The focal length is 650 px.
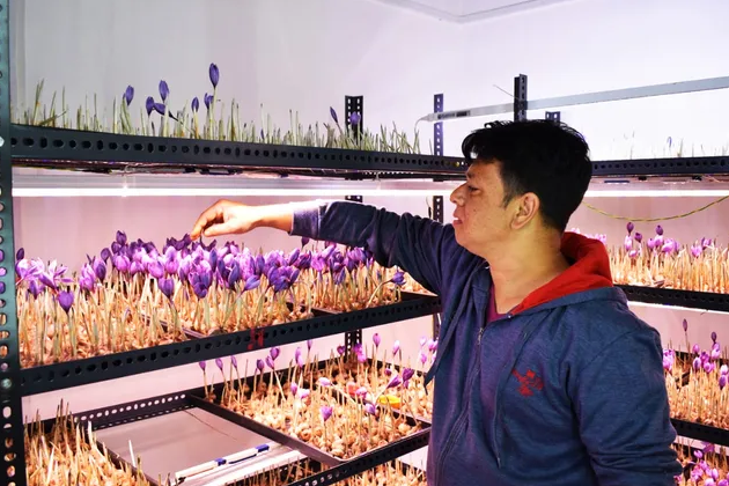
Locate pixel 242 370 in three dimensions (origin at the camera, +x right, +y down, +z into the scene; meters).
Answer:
(-0.53, 0.55, 2.81)

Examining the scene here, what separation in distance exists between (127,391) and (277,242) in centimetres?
91

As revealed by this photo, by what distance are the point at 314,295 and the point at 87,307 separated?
2.09 feet

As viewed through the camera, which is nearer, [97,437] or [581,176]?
[581,176]

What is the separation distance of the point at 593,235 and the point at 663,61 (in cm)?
98

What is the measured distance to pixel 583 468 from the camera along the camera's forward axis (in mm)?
1345

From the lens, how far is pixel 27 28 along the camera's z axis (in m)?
2.13

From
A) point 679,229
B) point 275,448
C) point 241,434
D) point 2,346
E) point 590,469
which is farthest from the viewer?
point 679,229

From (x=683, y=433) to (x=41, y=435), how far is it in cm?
219

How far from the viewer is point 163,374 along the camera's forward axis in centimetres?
260

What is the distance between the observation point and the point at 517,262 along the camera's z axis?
143cm

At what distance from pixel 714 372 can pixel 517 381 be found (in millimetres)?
1715

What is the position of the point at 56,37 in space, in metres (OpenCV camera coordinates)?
(-1.04, -0.70, 2.20)

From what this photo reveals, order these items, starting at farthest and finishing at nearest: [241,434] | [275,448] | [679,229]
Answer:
[679,229] → [241,434] → [275,448]

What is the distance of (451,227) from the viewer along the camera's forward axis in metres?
1.72

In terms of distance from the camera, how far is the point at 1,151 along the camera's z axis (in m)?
1.08

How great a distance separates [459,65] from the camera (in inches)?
164

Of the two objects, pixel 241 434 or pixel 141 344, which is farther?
pixel 241 434

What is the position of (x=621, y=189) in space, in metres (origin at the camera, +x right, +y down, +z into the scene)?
(1.06, -0.22, 2.66)

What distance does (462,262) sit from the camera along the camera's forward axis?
1.64 meters

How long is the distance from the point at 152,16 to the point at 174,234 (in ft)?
2.74

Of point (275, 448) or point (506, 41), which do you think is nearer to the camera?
point (275, 448)

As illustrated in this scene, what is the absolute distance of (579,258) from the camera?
56.6 inches
